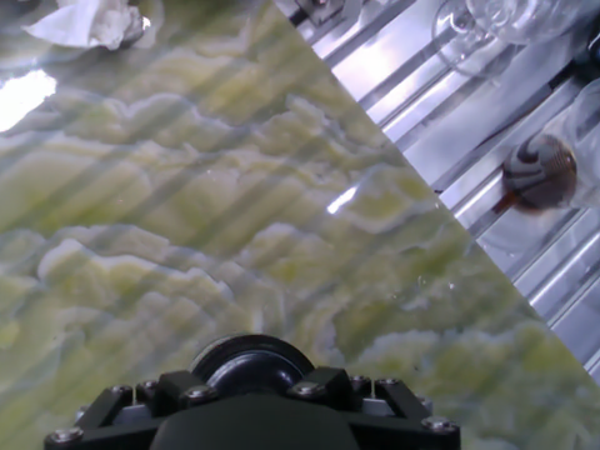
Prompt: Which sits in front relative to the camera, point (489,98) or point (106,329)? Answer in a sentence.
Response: Point (106,329) sits closer.

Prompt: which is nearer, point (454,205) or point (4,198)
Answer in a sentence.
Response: Point (4,198) is in front.

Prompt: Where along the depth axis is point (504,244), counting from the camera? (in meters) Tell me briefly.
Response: 0.412 m or so.

